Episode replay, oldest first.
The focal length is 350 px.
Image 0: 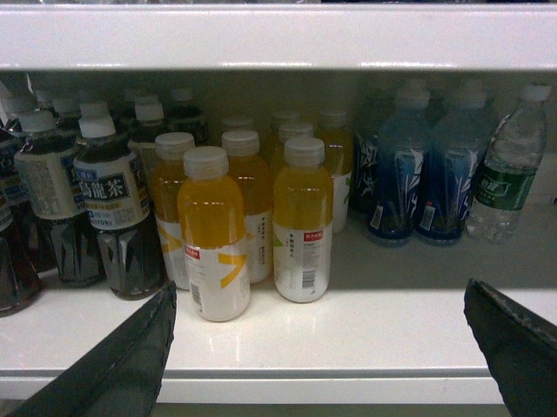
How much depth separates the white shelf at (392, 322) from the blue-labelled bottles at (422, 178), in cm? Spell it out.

Ten centimetres

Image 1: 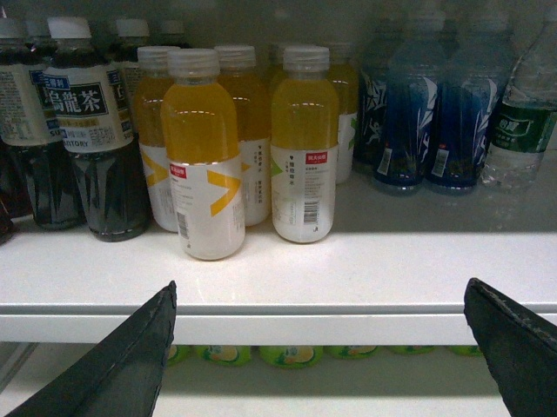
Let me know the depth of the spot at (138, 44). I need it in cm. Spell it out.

Thirty-four centimetres

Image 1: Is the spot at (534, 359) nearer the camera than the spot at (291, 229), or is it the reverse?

The spot at (534, 359)

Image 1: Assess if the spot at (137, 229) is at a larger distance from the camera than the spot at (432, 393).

No

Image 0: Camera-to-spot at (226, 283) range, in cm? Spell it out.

Thirty-five centimetres

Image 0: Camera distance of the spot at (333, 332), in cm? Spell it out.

Thirty-seven centimetres

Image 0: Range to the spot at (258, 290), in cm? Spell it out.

Forty-two centimetres

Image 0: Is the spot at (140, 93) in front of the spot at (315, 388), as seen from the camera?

No

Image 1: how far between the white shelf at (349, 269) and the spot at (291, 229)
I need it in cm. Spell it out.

Seven centimetres

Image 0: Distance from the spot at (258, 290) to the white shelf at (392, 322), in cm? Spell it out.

Fifteen centimetres

